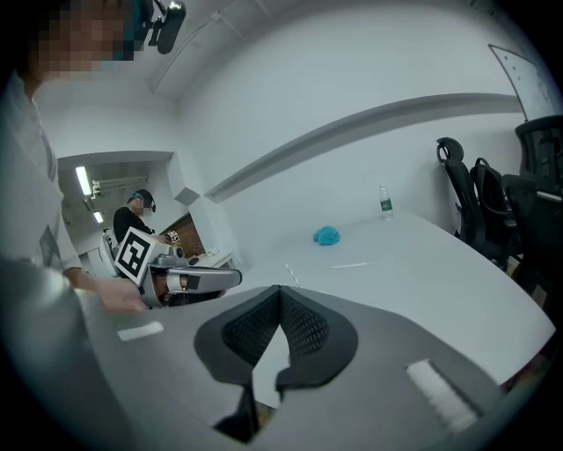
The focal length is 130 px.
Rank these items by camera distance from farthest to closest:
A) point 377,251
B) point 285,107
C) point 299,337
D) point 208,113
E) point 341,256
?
1. point 208,113
2. point 285,107
3. point 341,256
4. point 377,251
5. point 299,337

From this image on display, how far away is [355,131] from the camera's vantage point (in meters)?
0.844

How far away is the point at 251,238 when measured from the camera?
1473 millimetres

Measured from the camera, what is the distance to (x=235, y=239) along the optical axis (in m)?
1.579

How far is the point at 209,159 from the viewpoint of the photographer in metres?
1.270

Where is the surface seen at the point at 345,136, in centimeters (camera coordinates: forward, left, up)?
(88.4, -49.7, 68.7)

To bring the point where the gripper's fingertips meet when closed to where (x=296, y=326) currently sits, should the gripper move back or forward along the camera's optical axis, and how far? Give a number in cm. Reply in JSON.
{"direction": "back", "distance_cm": 2.7}

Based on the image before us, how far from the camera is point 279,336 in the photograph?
0.282m

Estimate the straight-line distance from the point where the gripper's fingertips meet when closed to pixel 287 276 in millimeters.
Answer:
497

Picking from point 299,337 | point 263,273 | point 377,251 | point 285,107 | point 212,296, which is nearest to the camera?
point 299,337

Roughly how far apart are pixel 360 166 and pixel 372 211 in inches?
14.60

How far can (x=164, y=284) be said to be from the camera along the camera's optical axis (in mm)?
139

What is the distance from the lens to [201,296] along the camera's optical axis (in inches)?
7.05

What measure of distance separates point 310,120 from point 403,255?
1.010 meters

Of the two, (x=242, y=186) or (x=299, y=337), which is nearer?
(x=299, y=337)

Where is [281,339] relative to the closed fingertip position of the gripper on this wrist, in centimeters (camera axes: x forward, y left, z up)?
(16.6, -0.6, -24.1)

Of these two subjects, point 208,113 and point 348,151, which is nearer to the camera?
point 348,151

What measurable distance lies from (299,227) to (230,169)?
0.866 m

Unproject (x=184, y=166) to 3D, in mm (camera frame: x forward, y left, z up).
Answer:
(1272, 1139, 652)

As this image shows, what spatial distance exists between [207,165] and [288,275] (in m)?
1.435

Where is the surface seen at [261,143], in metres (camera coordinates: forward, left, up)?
(1.014, 0.174, 0.672)

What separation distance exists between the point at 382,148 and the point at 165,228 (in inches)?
140.26

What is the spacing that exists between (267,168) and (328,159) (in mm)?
550

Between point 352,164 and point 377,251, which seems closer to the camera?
point 377,251

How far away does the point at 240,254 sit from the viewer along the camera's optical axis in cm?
161.0

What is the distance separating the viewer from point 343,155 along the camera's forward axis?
3.061 ft

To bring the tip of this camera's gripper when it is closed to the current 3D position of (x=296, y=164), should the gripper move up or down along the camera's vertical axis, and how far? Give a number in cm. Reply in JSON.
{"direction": "up", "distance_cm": 56.0}
